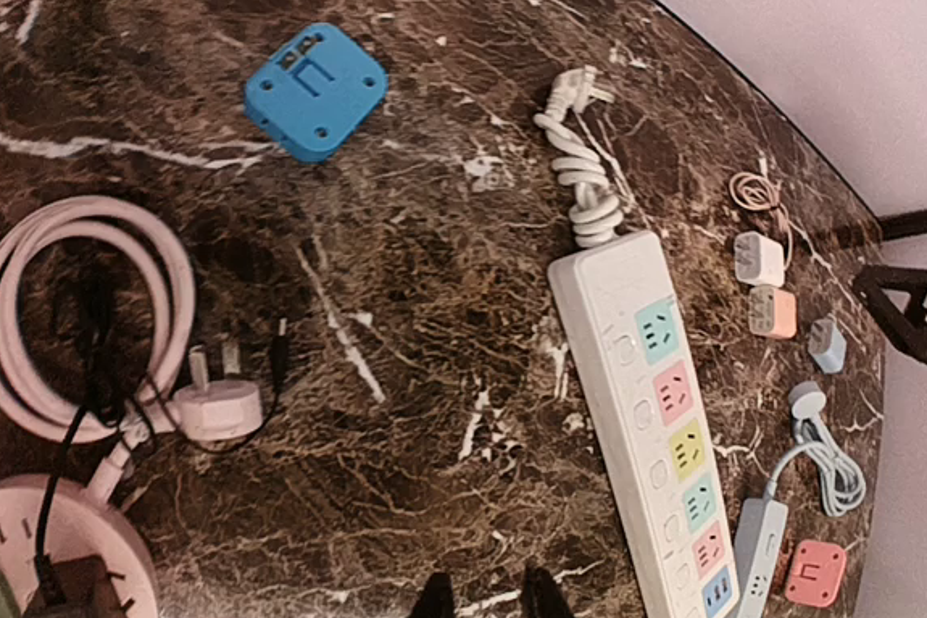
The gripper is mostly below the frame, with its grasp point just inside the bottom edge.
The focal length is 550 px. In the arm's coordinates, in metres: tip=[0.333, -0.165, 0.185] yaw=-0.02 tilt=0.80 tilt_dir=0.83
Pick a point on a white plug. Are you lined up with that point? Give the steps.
White plug: pixel (218, 410)
Where the gripper would land if lowered straight down: (278, 469)
Offset right in the image ~ -0.032 m
Offset up in the image ~ 0.028 m
Image right, in the arm's axes = (cos(yaw), sin(yaw)) = (cos(-0.02), sin(-0.02)) = (1.000, -0.020)
Image up, in the arm's axes = (-sin(yaw), cos(yaw)) = (0.020, 1.000)
Move = offset right * image right + offset up * image up = -0.032 * (1.000, -0.020) + 0.028 * (0.020, 1.000) = (-0.031, 0.029) m
Goal = tip + move = (0.333, -0.165) + (-0.031, 0.029) = (0.302, -0.136) m
Length of the move = sqrt((-0.031)**2 + 0.029**2) = 0.042 m
Lined up (within 0.02 m)? 0.042 >= 0.02, so no
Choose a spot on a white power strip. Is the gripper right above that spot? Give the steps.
White power strip: pixel (611, 289)
Where the gripper would land if lowered straight down: (278, 469)
Offset right in the image ~ 0.177 m
Offset up in the image ~ 0.091 m
Image right, in the arm's axes = (cos(yaw), sin(yaw)) = (cos(-0.02), sin(-0.02)) = (1.000, -0.020)
Image up, in the arm's axes = (-sin(yaw), cos(yaw)) = (0.020, 1.000)
Move = offset right * image right + offset up * image up = 0.177 * (1.000, -0.020) + 0.091 * (0.020, 1.000) = (0.179, 0.087) m
Goal = tip + move = (0.333, -0.165) + (0.179, 0.087) = (0.512, -0.078) m
Length of the move = sqrt(0.179**2 + 0.087**2) = 0.199 m
Lined up (within 0.02 m)? 0.199 >= 0.02, so no
